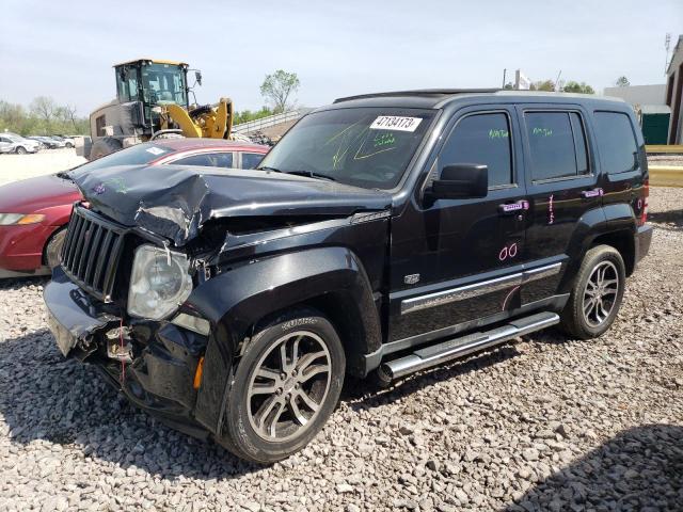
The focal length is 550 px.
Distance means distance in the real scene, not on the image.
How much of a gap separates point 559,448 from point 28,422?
3168 mm

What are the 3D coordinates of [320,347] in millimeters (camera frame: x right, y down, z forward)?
(-118, 516, 3127)

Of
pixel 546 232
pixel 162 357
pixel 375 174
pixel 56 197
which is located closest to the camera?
pixel 162 357

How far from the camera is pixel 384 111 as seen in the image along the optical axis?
3902 millimetres

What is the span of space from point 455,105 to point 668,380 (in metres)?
2.59

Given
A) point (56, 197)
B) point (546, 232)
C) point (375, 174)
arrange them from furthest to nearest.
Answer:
point (56, 197) → point (546, 232) → point (375, 174)

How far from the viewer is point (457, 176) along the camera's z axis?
3248mm

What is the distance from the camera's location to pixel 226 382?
2.72 m

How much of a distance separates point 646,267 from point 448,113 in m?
4.96

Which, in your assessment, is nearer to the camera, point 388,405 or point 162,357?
point 162,357

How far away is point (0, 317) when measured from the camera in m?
4.98

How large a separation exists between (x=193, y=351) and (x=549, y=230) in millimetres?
2859

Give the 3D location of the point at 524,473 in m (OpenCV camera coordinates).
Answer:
(0.99, 1.18, 2.99)

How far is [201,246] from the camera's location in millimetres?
2738

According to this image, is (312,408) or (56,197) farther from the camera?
(56,197)

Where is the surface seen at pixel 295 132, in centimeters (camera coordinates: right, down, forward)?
(-38, -101, 452)

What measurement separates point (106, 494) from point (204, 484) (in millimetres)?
477

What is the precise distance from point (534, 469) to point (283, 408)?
1.42 metres

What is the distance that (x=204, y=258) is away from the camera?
269 cm

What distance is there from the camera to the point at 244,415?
2.84m

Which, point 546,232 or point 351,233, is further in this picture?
point 546,232

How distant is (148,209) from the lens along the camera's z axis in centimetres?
281

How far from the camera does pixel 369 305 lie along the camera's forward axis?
321 centimetres
